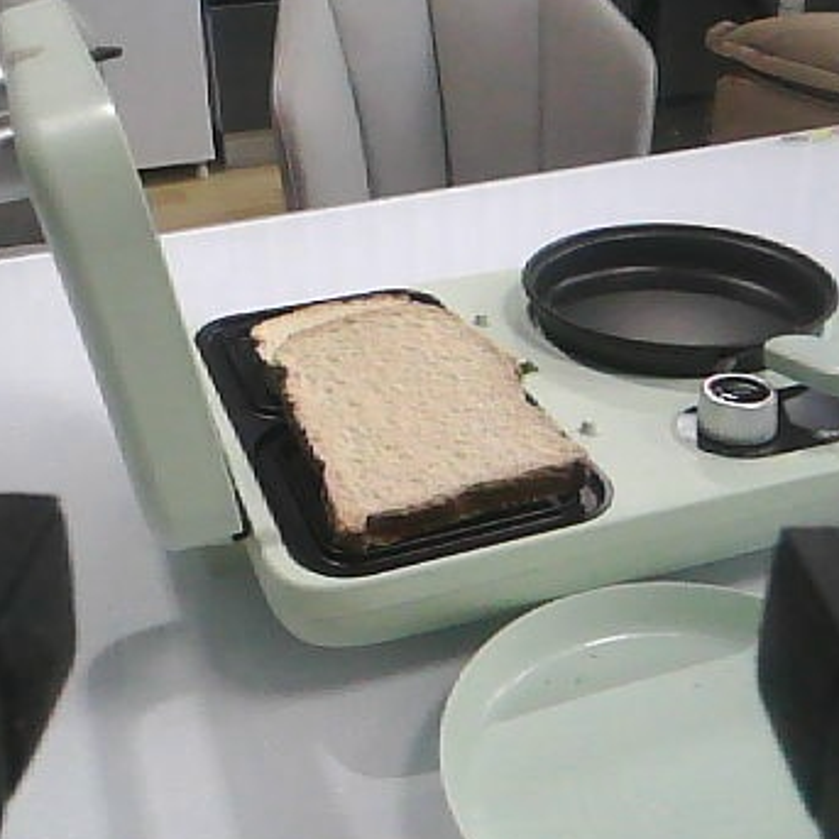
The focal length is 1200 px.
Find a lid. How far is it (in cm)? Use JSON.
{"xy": [74, 157], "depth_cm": 35.2}
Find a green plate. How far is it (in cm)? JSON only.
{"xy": [624, 803], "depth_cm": 41.7}
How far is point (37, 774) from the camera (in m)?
0.444
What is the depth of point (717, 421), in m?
0.522
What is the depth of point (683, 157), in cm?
109.3
